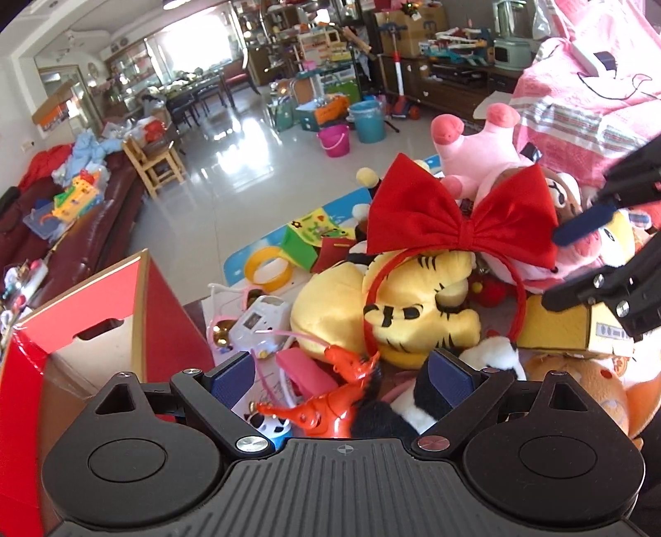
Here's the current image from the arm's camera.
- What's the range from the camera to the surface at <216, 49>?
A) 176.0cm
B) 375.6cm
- B)
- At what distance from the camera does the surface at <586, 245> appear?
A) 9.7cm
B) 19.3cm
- B)
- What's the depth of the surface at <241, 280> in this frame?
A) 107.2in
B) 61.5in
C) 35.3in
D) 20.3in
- D)
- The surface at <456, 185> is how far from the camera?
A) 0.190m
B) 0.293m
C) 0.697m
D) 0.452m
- B)
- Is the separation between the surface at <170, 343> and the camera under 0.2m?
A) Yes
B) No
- B)
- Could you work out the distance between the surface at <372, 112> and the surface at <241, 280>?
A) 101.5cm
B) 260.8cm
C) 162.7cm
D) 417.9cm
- C)
